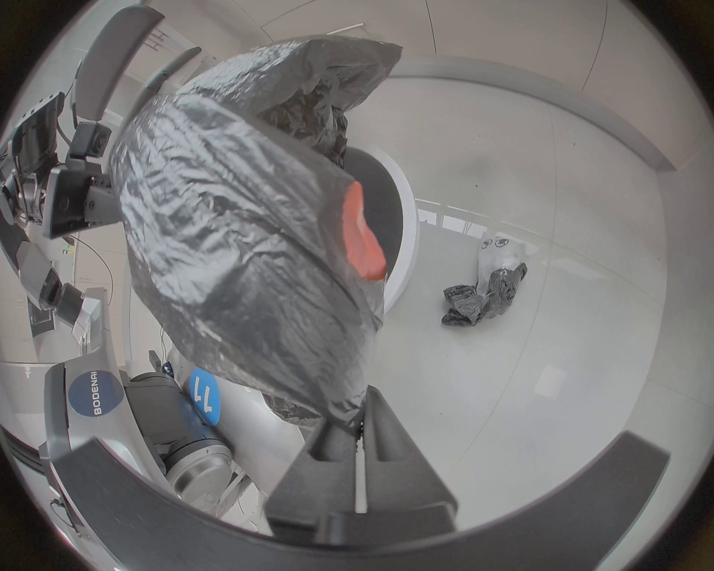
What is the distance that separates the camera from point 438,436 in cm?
33.4

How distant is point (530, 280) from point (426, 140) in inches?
15.53

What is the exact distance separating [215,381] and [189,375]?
0.083 m

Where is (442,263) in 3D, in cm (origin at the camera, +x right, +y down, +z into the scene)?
(17.2, -4.7, 36.8)

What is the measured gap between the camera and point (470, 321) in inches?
11.95

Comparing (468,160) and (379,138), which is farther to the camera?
(379,138)

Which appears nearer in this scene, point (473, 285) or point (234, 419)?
point (234, 419)

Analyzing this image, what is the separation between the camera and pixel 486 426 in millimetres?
301

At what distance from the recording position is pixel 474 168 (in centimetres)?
34.6

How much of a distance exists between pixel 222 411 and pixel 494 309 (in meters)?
0.456

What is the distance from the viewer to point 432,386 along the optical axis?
1.146ft

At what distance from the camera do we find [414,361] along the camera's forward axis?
0.370 meters

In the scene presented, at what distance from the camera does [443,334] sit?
35.5 cm

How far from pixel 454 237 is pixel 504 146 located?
0.274 meters

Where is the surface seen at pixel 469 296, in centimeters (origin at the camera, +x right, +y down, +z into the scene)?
(18.4, 1.6, 28.8)

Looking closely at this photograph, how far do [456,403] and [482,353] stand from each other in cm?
11.7

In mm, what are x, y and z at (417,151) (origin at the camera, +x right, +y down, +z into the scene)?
(145, -326, 396)

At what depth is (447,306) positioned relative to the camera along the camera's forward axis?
1.178 feet

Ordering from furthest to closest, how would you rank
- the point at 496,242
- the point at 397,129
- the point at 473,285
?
the point at 397,129 > the point at 473,285 > the point at 496,242

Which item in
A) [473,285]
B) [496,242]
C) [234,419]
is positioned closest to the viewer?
[234,419]

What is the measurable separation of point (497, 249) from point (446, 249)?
4.07 inches

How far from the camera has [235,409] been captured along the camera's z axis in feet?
0.743
